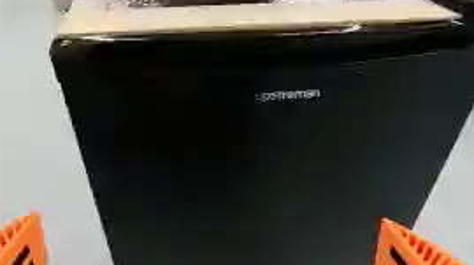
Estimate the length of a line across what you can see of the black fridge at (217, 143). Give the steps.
True size ≈ 46.2 cm
Edge pixels: (81, 155), (466, 122)
Size in pixels = √((466 - 81)² + (155 - 122)²) = 386 px
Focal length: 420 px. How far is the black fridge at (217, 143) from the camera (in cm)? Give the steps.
Distance from the camera = focal length × true size / size in pixels = 420 × 46.2 / 386 = 50.3 cm
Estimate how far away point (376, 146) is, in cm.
51.6
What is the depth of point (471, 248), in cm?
115.6
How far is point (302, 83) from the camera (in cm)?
44.4
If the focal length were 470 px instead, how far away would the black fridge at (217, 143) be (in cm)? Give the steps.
Distance from the camera = focal length × true size / size in pixels = 470 × 46.2 / 386 = 56.3 cm
